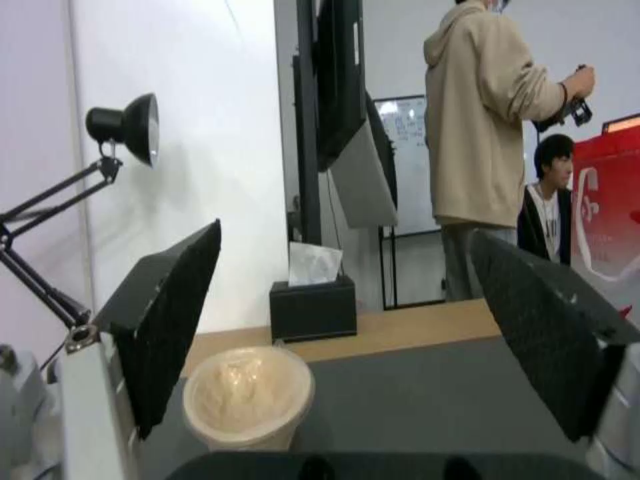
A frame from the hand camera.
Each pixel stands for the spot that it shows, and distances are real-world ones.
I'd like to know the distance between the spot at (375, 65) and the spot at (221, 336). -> 267.5 centimetres
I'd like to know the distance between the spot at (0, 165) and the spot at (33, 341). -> 31.4 centimetres
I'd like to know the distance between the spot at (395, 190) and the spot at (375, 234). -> 105.2 centimetres
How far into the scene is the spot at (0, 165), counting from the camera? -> 71.7 centimetres
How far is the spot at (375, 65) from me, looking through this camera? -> 300.5 centimetres
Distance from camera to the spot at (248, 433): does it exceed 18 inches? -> No
